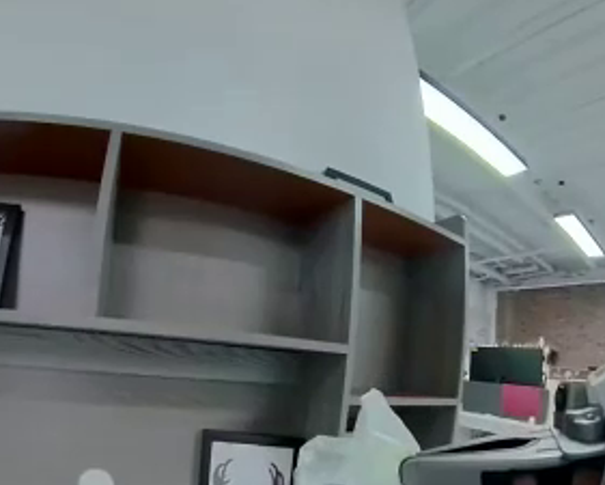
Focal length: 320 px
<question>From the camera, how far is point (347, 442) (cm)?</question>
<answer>20.1 cm</answer>
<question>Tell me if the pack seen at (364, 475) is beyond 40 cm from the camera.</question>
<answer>No</answer>
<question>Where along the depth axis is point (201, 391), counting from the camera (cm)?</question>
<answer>40.4 cm</answer>
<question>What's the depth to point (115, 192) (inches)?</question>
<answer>14.3 in</answer>
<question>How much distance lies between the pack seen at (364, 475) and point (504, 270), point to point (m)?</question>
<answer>5.307 m</answer>
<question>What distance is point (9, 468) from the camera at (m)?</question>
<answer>0.235 m</answer>
